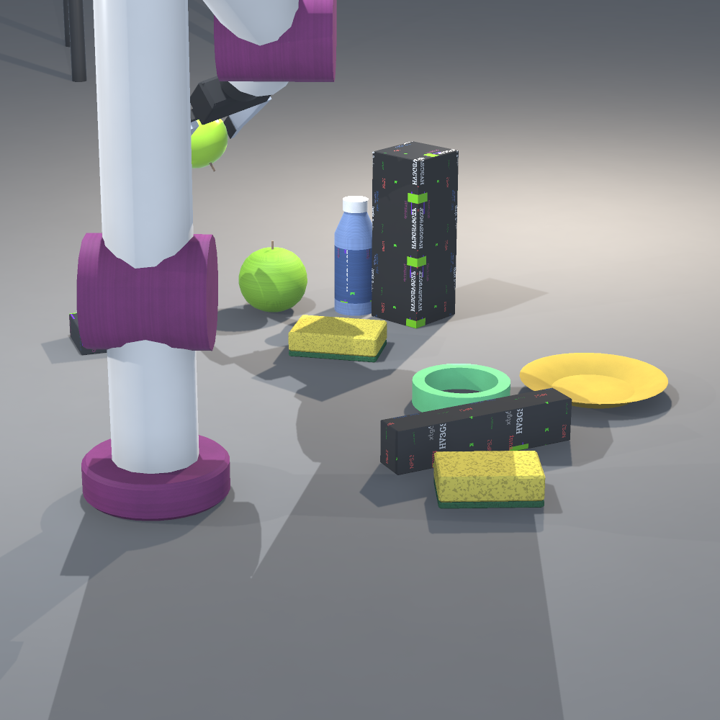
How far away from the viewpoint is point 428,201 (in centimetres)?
207.0

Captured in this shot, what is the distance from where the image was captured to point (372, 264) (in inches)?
83.76

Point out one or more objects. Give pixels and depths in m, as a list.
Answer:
- bottle (353, 258): 2.128 m
- box (414, 233): 2.072 m

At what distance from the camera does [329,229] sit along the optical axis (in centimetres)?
250.5

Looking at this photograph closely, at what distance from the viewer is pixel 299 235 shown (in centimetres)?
247.7

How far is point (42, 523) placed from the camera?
160.6 centimetres

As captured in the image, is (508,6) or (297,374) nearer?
(297,374)

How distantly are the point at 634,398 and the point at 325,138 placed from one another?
4.185ft

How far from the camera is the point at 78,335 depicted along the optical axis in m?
2.020

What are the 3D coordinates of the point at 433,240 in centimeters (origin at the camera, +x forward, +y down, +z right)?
(209.3, -13.7, 8.4)

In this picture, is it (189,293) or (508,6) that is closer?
(189,293)

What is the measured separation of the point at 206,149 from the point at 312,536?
552mm

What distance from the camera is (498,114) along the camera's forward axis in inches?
126.40

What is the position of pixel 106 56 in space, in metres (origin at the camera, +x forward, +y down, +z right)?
(1.515, -0.252, -0.211)

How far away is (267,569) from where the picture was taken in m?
1.522

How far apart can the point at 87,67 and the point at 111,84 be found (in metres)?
2.145

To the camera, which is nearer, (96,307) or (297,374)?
(96,307)

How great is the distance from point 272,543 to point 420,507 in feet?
0.491
